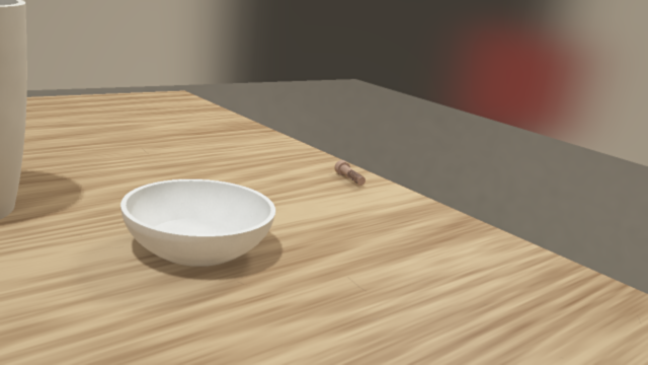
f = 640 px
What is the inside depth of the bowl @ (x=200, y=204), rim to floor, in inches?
0.9 in
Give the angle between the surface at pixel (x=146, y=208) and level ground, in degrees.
60 deg
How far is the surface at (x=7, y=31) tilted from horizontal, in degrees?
90 deg
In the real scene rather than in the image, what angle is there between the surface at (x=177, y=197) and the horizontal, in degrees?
65 deg
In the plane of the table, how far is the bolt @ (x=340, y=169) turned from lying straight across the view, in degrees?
63 deg
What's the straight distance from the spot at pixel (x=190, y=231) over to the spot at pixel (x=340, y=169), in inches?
7.5 in
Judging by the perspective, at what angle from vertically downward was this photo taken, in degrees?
71 deg
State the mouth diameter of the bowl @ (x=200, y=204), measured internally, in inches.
3.4 in
